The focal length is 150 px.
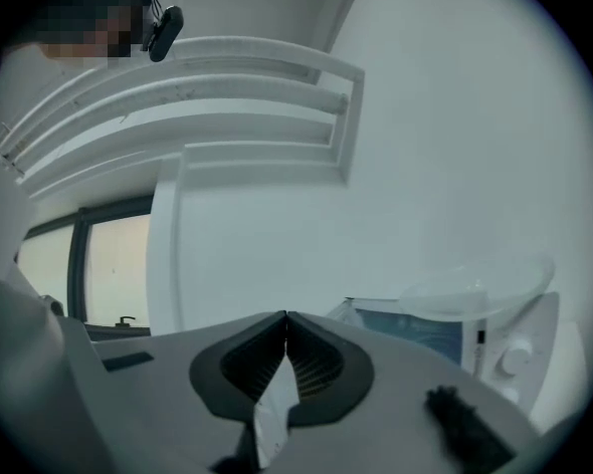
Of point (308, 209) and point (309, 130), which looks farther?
point (309, 130)

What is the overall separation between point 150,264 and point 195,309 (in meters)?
0.257

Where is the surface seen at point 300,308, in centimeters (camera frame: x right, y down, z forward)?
(1.6, 29.3, 58.5)

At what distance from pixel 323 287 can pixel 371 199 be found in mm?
484

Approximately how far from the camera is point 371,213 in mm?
709

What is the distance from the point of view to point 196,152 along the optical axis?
2.224 feet

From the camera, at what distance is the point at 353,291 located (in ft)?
2.230

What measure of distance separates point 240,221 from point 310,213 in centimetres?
33.5

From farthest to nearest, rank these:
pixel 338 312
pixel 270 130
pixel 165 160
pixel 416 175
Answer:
1. pixel 270 130
2. pixel 165 160
3. pixel 416 175
4. pixel 338 312

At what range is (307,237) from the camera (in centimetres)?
70.2

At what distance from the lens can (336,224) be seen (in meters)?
0.771

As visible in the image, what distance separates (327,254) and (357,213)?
0.308 metres

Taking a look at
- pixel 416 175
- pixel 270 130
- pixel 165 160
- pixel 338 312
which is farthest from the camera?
pixel 270 130

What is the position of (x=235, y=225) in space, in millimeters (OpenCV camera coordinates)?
(-264, -50, 627)

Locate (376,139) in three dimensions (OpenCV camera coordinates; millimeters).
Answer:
(382, -459, 601)

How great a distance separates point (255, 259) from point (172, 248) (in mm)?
350

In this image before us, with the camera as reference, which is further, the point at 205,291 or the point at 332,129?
the point at 332,129

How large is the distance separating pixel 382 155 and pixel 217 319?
3.203 ft

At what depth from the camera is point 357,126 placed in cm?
69.5

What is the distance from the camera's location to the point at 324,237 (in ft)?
2.385

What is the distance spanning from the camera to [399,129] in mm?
472

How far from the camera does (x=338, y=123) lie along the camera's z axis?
832 mm

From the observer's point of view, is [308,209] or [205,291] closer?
[205,291]
